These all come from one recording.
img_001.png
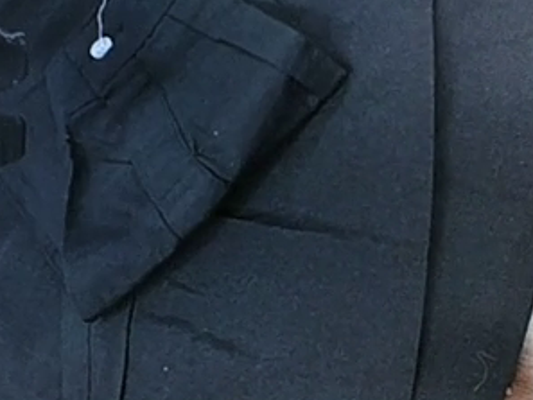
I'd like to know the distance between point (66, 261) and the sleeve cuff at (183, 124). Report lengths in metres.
0.083
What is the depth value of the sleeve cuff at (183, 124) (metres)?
0.246
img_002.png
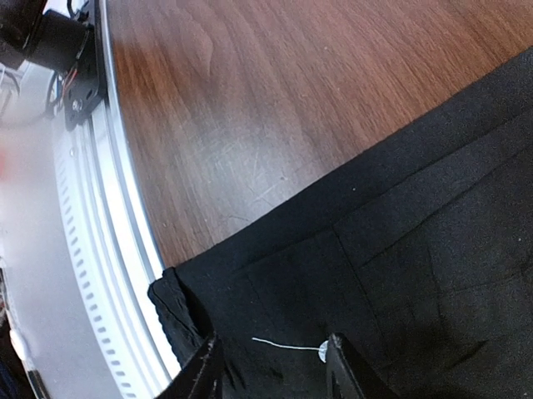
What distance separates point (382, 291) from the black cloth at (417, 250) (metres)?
0.024
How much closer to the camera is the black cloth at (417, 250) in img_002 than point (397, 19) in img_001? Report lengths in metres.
0.112
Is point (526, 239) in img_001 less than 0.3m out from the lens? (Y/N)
Y
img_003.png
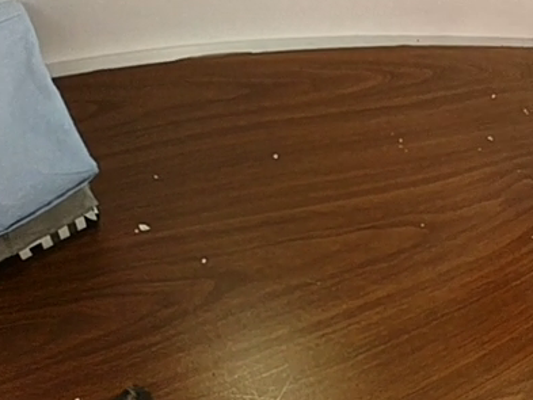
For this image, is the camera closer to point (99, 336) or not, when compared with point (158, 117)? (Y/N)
Y
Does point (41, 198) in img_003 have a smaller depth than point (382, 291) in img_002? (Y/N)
N
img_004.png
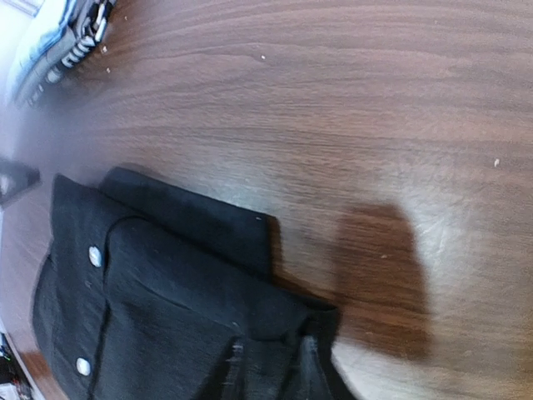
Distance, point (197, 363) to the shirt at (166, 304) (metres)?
0.033
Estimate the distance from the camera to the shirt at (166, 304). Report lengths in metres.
0.129
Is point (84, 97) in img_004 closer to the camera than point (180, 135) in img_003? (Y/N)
Y
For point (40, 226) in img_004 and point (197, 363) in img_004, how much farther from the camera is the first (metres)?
0.166
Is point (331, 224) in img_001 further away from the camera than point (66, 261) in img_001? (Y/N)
N
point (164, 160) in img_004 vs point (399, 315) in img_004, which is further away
point (164, 160) in img_004
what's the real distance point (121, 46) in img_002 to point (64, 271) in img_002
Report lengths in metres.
0.236
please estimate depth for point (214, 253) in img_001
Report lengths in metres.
0.233
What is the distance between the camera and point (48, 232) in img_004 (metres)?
0.272
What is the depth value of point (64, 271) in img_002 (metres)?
0.237
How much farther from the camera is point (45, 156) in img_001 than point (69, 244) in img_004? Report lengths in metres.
0.117
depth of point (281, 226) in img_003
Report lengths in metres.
0.387
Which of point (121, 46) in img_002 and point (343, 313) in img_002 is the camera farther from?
point (121, 46) in img_002
